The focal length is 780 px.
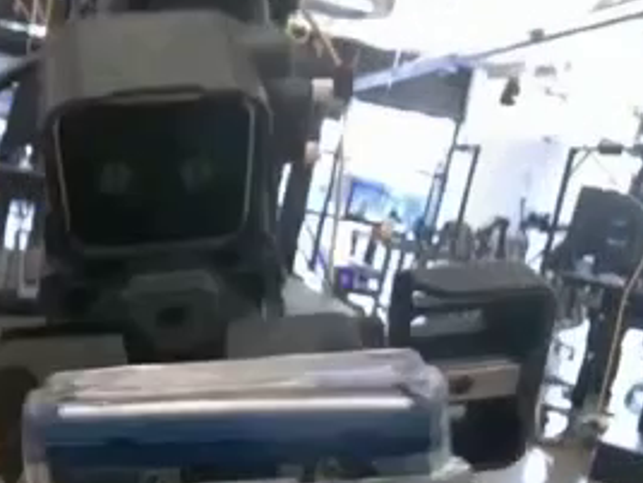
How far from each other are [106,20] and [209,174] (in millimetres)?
41

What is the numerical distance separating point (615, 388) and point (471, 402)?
4723 mm

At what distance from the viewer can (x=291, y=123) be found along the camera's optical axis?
0.186 m

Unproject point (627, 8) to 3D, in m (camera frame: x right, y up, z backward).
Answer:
(1.639, 1.262, -4.692)

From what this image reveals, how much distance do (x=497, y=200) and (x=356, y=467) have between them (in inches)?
189.42

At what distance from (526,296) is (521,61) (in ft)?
16.133

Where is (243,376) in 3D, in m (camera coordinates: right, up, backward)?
(-0.008, -0.014, -0.082)

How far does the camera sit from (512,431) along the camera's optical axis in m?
0.208

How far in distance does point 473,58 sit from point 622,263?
143.1 centimetres

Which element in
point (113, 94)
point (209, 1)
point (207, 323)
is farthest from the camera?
point (209, 1)

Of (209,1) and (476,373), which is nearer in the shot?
(476,373)

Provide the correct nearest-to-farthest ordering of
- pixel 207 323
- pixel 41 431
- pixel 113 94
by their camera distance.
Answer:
pixel 41 431 < pixel 113 94 < pixel 207 323

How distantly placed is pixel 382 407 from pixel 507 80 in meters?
4.980

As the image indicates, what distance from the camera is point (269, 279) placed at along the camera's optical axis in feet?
0.628

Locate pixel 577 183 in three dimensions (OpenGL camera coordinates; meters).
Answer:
(1.440, 0.319, -4.826)

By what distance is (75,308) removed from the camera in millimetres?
174

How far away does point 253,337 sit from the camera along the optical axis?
0.554 ft

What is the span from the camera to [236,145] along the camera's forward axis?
17.2 cm

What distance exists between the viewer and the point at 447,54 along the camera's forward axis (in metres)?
4.826

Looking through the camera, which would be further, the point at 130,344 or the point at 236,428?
the point at 130,344

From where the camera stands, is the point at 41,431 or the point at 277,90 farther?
the point at 277,90

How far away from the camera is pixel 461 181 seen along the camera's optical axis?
476.0 centimetres

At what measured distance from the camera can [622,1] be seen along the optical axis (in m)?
4.701
